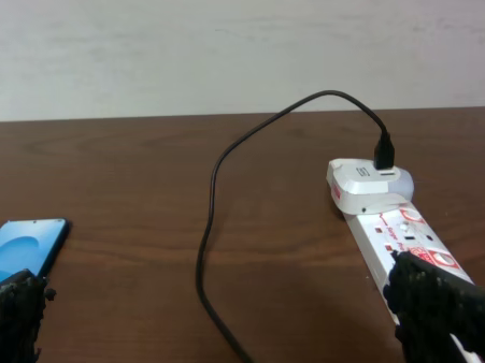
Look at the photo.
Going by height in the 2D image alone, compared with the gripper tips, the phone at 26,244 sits higher.
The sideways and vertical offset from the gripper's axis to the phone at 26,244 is 17.7 centimeters left and 14.1 centimeters down.
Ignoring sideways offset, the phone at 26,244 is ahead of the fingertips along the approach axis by 20.9 centimeters.
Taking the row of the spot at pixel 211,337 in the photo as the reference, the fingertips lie above it.
